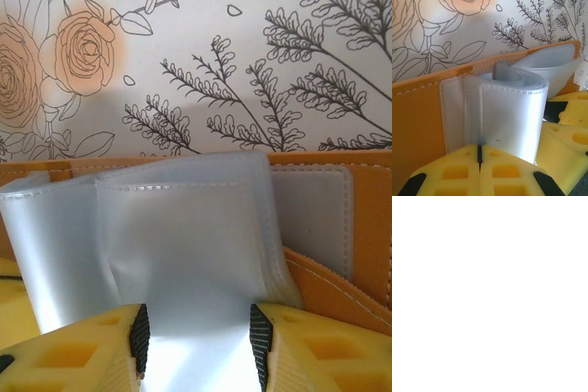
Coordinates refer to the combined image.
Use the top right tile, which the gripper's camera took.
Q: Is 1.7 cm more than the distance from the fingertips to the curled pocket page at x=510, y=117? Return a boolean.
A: false
